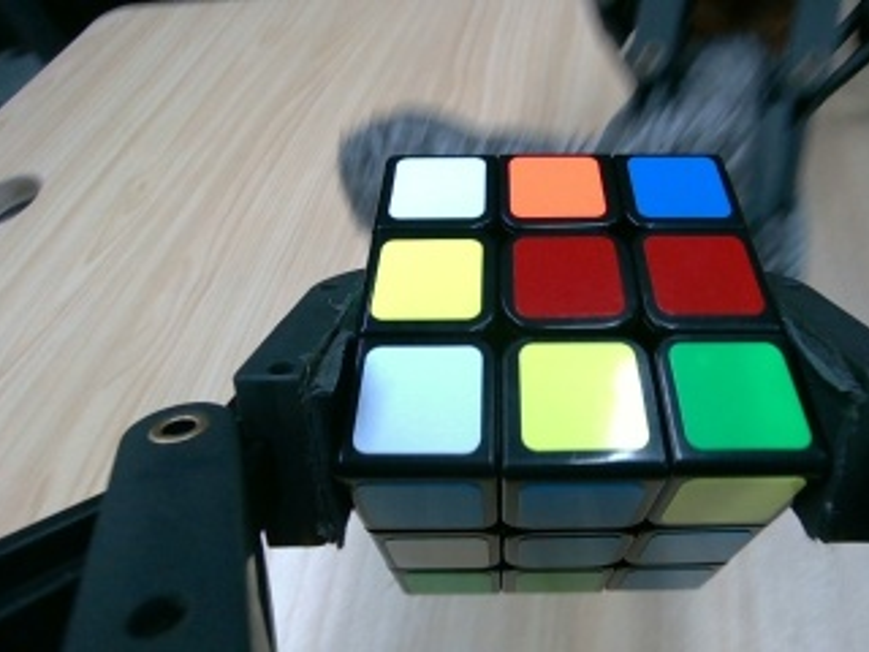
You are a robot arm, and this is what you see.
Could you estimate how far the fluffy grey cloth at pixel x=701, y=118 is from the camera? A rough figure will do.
The camera is 13 centimetres from the fluffy grey cloth at pixel x=701, y=118.

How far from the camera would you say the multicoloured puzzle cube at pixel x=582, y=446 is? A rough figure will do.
The multicoloured puzzle cube at pixel x=582, y=446 sits about 7 centimetres away.

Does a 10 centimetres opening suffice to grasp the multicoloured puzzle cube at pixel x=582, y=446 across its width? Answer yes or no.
yes

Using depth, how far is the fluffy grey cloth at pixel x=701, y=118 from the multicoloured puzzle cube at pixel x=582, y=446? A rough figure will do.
Roughly 9 centimetres.

